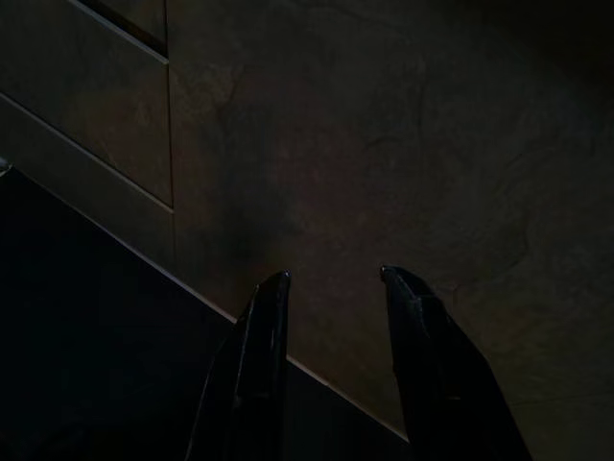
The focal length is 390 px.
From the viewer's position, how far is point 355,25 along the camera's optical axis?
0.154 metres

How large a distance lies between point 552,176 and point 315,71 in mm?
108

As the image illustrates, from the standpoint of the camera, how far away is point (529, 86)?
0.134m

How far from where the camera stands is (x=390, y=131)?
17.7 centimetres

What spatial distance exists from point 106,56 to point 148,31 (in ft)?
0.187

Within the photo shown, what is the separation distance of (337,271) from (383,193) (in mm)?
88

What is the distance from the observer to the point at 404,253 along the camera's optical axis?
0.743 ft

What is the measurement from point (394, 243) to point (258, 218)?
4.26 inches

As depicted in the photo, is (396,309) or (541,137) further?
(541,137)

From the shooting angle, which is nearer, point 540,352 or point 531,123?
point 531,123

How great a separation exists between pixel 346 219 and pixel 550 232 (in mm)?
106

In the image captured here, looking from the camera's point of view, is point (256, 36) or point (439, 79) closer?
point (439, 79)

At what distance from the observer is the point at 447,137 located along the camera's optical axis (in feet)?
0.537

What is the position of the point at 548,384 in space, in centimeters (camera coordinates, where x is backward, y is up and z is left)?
(-23.0, -9.4, -14.2)

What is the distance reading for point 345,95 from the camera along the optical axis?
0.178 meters

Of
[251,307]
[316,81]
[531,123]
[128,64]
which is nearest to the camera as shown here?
[251,307]

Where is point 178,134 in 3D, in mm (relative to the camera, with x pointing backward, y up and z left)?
(-275, 64, 92)

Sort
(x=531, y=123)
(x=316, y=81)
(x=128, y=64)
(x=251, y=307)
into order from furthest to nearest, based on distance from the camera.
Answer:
(x=128, y=64), (x=316, y=81), (x=531, y=123), (x=251, y=307)

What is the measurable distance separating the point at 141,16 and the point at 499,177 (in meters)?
0.212

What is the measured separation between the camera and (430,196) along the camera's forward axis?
0.189m

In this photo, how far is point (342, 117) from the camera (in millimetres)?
187

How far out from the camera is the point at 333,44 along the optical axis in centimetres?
16.5

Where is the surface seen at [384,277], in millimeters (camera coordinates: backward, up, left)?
(-107, -14, -21)
